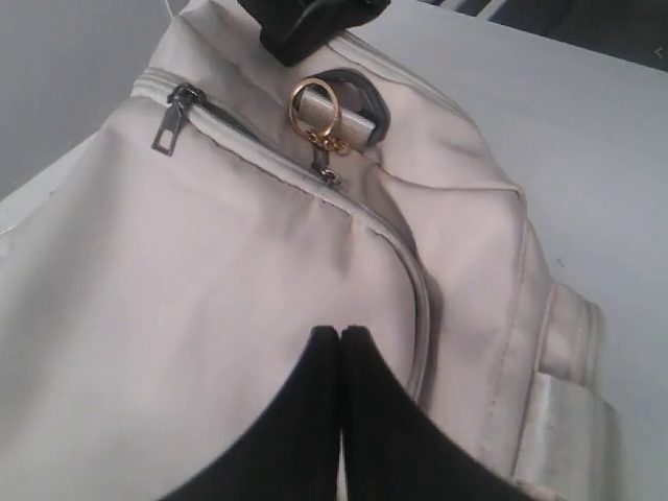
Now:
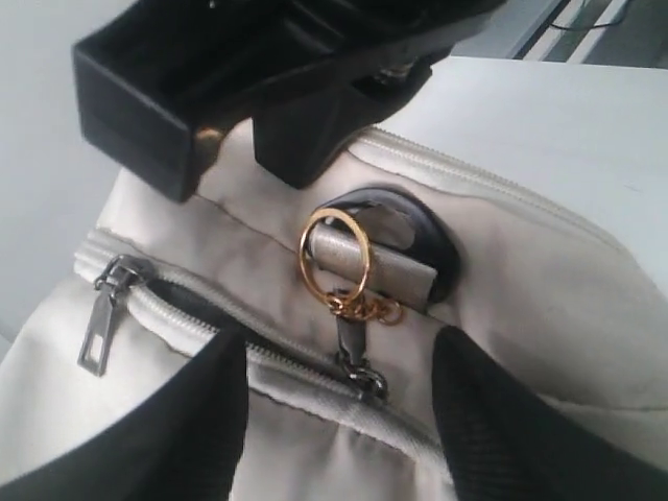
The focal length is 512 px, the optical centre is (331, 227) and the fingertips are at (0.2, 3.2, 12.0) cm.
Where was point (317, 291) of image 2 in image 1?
[299, 131]
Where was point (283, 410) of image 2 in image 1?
[284, 185]
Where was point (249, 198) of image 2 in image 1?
[255, 66]
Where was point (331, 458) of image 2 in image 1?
[309, 213]
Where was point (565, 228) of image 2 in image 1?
[447, 107]
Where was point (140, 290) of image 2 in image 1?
[198, 107]
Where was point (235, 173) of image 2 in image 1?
[246, 46]
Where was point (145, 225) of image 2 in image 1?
[193, 69]
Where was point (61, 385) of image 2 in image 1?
[137, 160]
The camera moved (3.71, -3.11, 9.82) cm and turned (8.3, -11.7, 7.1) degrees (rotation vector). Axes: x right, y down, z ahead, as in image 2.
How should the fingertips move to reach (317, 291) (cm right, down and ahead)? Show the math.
Match in image 1: (299, 131)
Lens distortion: small
Corrected for the turn = (299, 131) rotated by (-8.3, 11.7, -7.1) degrees = (397, 204)
Shift in y = 204 − 291 = -87 px
Pixels from centre = 204 − 227 = -23 px
Depth = (focal length × move down − pixels from centre × move ahead) / shift = (512 × (-3.11) − (-23) × 9.82) / (-87) = (-1592.32 − (-225.86)) / (-87) = -1366.46 / (-87) = 15.7 cm
Right of the camera = (x − centre x) × depth / focal length = (317 − 331) × 15.7 / 512 = -0.4 cm
Down from the camera = (y − centre y) × depth / focal length = (291 − 227) × 15.7 / 512 = 2.0 cm
Offset = (right, down, depth) − fingertips = (-0.4, 2.0, 15.7) − (0.2, 3.2, 12.0) = (-0.6, -1.2, 3.7) cm
If I closed now, would that point be between the fingertips? no
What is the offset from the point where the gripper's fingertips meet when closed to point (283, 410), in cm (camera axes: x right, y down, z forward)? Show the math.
Match in image 1: (284, 185)
Lens distortion: small
Corrected for the turn = (284, 185) rotated by (-8.3, 11.7, -7.1) degrees = (389, 259)
Shift in y = 259 − 410 = -151 px
Pixels from centre = 259 − 227 = 32 px
Depth = (focal length × move down − pixels from centre × move ahead) / shift = (512 × (-3.11) − 32 × 9.82) / (-151) = (-1592.32 − 314.24) / (-151) = -1906.56 / (-151) = 12.6 cm
Right of the camera = (x − centre x) × depth / focal length = (283 − 331) × 12.6 / 512 = -1.2 cm
Down from the camera = (y − centre y) × depth / focal length = (410 − 227) × 12.6 / 512 = 4.5 cm
Offset = (right, down, depth) − fingertips = (-1.2, 4.5, 12.6) − (0.2, 3.2, 12.0) = (-1.4, 1.3, 0.6) cm
If I closed now, would that point be between the fingertips? maybe
